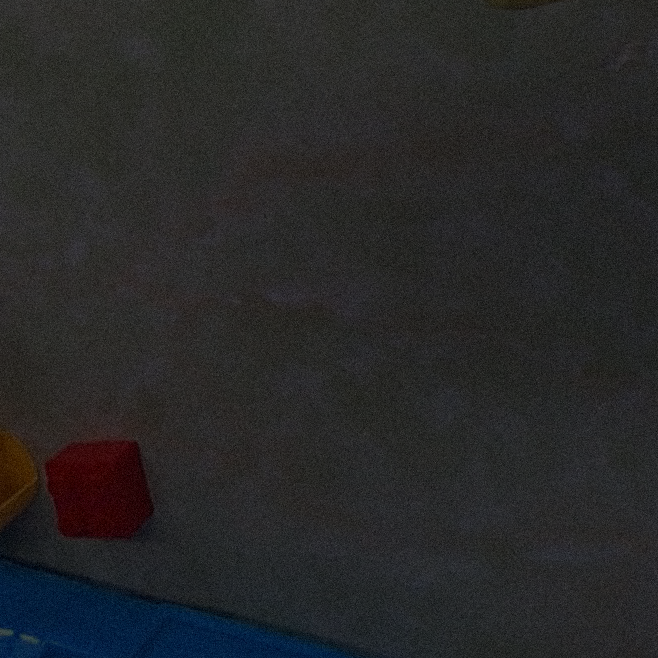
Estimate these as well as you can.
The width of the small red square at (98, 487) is 0.036 m.
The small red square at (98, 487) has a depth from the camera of 0.288 m.
